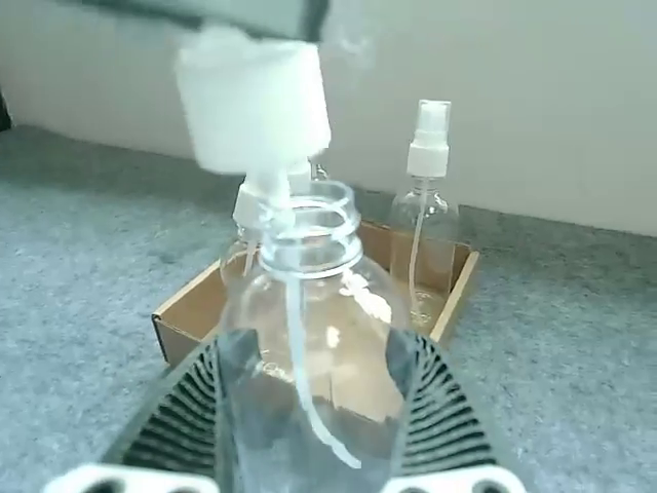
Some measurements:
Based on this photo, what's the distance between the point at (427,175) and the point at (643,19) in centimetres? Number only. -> 21.8
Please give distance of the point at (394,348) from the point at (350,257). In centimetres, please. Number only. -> 2.3
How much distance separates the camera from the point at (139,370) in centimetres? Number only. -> 28.8
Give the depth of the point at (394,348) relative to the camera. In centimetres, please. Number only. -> 10.3
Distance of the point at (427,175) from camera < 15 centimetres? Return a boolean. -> False
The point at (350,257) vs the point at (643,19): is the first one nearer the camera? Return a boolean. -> True
